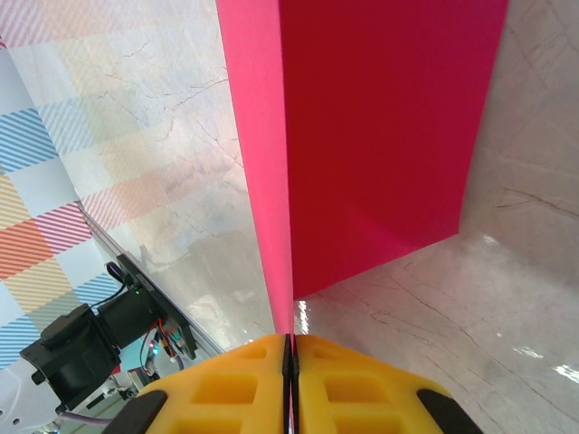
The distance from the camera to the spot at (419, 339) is 0.128 m.
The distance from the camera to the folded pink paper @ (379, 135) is 0.072 m.
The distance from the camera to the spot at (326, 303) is 0.164 m.
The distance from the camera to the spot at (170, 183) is 0.245 m.
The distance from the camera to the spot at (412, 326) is 0.127 m.
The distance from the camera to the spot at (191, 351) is 0.430 m.
